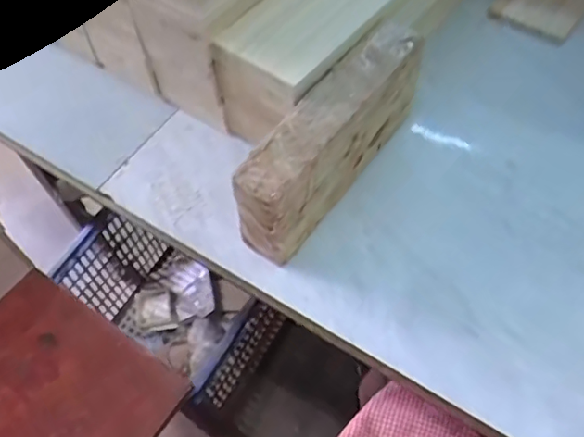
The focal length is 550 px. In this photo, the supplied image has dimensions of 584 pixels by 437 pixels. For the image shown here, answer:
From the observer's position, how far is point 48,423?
64.3cm

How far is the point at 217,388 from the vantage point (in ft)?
3.109

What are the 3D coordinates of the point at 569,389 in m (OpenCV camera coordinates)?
(0.199, 0.122, 0.396)

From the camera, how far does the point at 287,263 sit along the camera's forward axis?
1.525ft

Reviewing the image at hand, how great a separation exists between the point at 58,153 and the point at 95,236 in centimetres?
49.5

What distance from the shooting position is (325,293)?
17.61 inches

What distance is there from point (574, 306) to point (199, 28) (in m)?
0.369

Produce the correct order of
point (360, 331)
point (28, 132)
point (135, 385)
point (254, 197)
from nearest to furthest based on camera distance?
point (254, 197)
point (360, 331)
point (28, 132)
point (135, 385)

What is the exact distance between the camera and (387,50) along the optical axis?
0.454m

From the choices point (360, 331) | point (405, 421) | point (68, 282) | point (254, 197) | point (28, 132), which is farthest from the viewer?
point (68, 282)

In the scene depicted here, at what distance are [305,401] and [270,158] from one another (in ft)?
2.629

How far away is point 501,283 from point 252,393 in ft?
2.552

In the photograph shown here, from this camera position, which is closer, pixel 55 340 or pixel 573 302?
pixel 573 302

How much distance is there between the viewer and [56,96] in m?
0.602

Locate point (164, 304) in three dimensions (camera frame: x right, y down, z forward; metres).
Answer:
(-0.272, 0.183, 1.180)

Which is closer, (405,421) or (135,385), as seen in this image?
(405,421)

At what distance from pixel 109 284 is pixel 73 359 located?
0.454 meters

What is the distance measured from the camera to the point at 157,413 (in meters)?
0.637

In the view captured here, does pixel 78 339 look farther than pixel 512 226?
Yes

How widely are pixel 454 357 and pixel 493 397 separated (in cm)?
3.7

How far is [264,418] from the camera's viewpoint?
106.0 cm

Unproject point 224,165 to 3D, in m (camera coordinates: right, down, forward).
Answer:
(-0.063, -0.050, 0.522)

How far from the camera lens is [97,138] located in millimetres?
561
